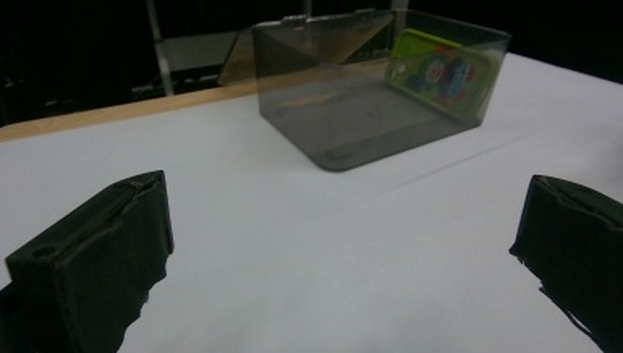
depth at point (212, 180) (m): 0.309
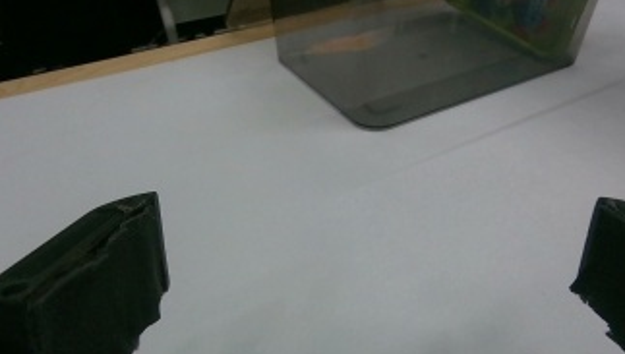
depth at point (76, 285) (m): 0.062
